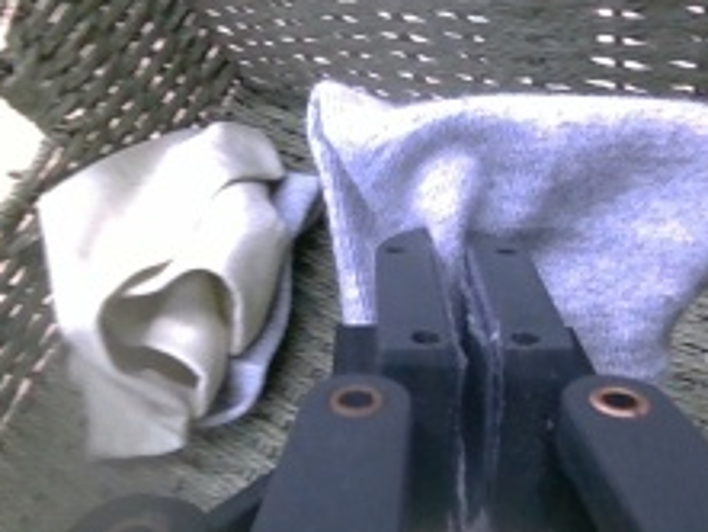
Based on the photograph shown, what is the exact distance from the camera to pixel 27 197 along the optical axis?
0.265 m

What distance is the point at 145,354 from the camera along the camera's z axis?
22.7 cm

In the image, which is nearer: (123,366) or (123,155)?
(123,366)

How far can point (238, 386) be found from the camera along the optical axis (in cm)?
23.9

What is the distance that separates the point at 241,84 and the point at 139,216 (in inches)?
4.41

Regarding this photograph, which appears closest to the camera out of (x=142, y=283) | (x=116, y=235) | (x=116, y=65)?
(x=142, y=283)

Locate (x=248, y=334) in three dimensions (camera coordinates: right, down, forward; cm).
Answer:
(-3.5, 2.3, 23.3)

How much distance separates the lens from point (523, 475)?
0.260ft

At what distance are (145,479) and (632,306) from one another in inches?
7.78

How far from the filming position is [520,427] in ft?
0.258

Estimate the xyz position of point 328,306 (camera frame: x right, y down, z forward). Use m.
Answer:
(-0.009, 0.015, 0.266)

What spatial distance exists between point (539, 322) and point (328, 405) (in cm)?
2.8

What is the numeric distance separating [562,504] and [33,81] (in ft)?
0.801

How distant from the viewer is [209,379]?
0.226 meters

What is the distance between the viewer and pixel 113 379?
0.229m

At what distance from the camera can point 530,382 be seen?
78 mm

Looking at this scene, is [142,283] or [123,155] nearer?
[142,283]

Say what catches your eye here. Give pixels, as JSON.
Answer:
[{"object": "grey cloth", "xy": [555, 200]}]
